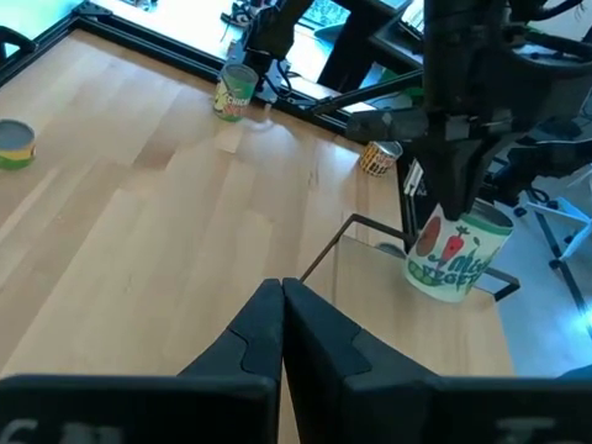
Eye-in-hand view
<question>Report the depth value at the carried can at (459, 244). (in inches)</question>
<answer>Around 13.9 inches</answer>
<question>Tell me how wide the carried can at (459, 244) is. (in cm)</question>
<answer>Around 6.6 centimeters</answer>
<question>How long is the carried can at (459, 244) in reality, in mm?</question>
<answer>Around 102 millimeters</answer>
